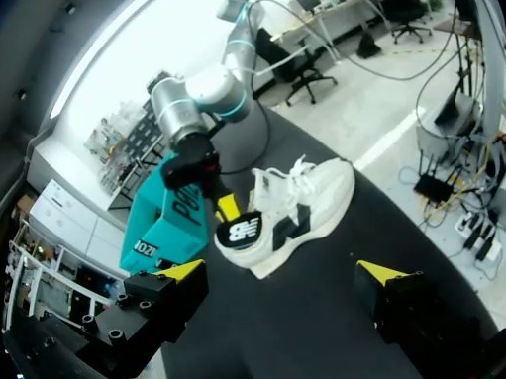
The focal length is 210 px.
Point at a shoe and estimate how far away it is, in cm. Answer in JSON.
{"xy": [299, 204], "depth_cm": 35.1}
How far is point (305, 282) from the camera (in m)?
0.337
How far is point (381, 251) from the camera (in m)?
0.297
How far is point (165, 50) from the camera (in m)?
2.225
